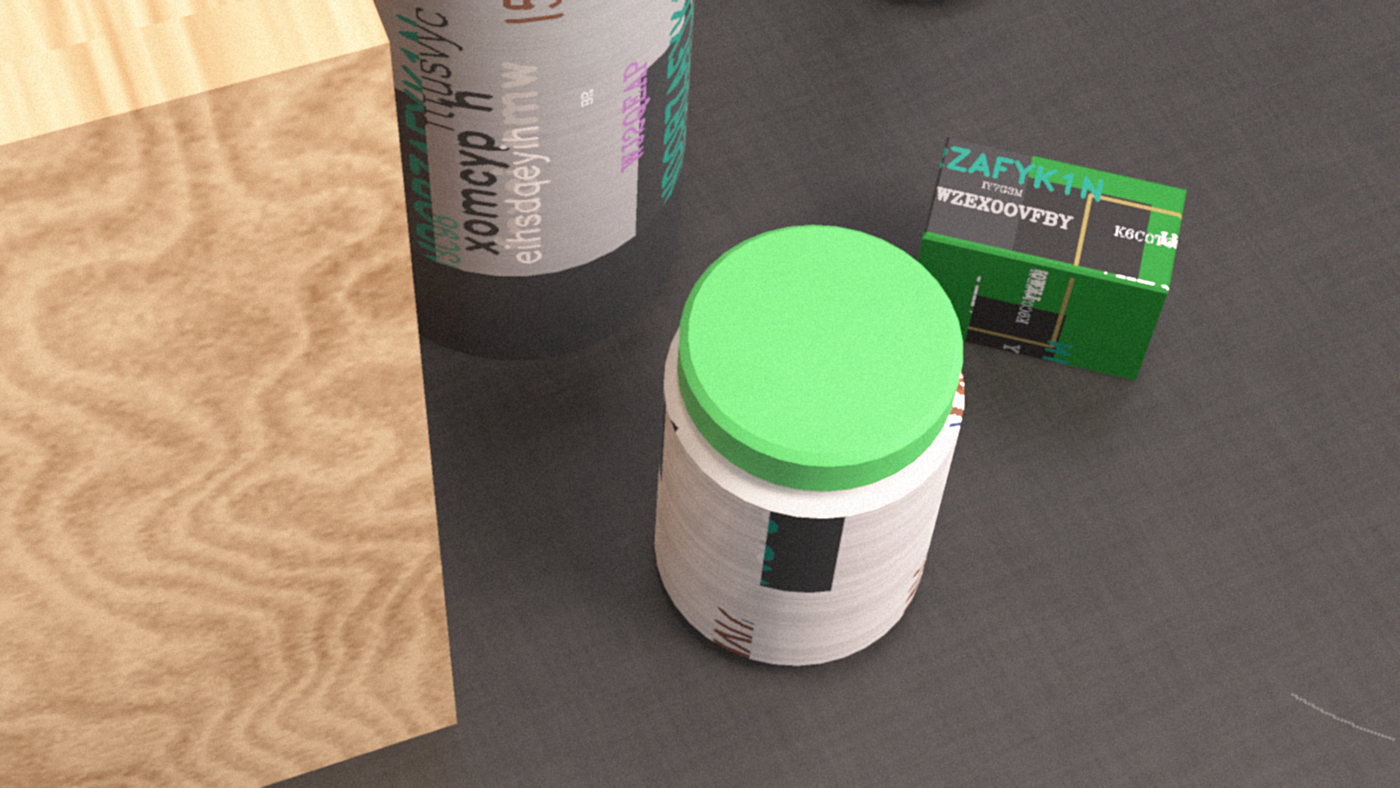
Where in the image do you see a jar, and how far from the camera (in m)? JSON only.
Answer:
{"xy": [805, 442], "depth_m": 0.535}

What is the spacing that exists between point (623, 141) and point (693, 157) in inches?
4.06

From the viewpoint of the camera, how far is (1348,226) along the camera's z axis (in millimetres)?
696

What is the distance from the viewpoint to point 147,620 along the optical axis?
0.51m

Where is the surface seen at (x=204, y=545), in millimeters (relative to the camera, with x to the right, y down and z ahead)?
(-97, 30, 494)

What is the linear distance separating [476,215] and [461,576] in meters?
0.09

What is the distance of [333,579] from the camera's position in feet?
1.72

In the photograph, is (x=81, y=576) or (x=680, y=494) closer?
(x=81, y=576)

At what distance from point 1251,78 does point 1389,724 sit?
0.20 meters

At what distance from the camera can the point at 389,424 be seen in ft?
1.58

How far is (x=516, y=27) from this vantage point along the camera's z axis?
0.55 metres

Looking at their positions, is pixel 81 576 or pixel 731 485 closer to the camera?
pixel 81 576

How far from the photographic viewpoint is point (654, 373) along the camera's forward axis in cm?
66.2

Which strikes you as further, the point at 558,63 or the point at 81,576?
the point at 558,63

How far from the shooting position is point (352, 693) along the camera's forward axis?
57.4 centimetres

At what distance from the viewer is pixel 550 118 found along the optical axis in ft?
1.89

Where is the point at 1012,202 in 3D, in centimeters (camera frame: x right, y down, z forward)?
(7.9, -4.9, 64.2)

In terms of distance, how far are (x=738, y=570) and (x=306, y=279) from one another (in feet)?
0.58
